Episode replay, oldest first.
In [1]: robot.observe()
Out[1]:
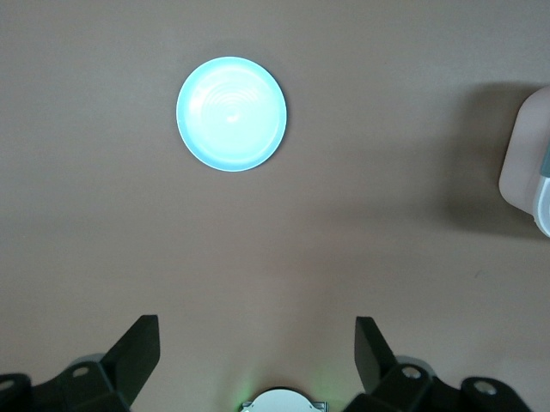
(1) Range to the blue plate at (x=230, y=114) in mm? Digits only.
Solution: 560
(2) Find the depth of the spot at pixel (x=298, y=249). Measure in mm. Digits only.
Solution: 628
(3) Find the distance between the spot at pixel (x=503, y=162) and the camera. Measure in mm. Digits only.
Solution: 563
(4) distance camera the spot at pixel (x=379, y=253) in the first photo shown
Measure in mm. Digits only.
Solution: 622
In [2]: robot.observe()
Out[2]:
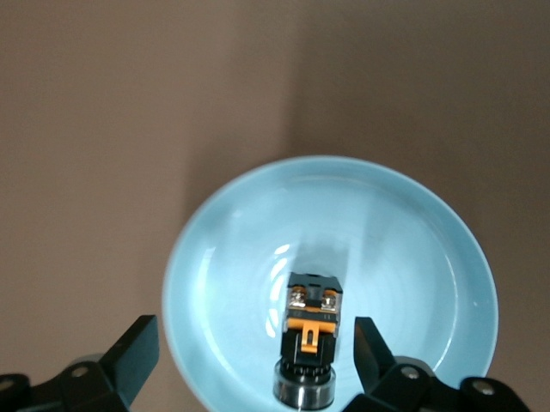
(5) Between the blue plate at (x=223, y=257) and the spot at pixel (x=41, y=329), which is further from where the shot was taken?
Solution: spot at pixel (x=41, y=329)
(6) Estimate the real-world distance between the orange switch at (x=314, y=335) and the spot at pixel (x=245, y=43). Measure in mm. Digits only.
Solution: 161
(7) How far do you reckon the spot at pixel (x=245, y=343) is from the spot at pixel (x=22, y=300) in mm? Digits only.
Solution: 164
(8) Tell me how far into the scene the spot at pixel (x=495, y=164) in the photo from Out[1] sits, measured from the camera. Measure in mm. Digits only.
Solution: 568
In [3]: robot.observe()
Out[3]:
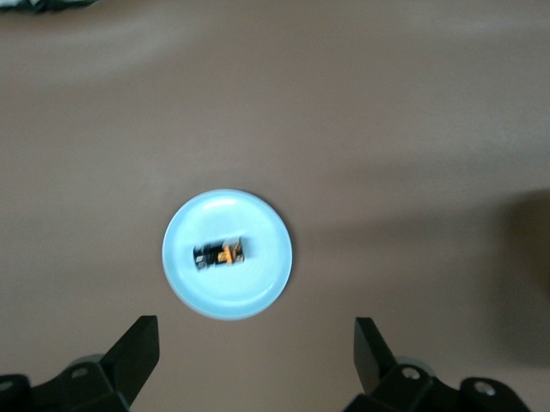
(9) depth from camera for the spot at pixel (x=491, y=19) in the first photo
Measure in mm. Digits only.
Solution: 509
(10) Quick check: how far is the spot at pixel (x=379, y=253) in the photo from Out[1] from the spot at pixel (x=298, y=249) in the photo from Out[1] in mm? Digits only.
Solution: 151
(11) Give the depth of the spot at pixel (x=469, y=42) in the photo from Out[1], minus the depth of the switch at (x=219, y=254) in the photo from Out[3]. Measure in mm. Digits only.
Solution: 69
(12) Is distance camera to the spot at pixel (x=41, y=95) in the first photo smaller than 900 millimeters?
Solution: Yes.
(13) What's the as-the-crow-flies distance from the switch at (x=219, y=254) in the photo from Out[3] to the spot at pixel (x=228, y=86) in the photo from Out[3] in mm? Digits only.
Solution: 231
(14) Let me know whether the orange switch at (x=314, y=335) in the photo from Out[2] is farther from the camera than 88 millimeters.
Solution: Yes.
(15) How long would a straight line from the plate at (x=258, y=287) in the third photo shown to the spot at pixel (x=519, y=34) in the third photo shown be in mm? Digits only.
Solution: 485
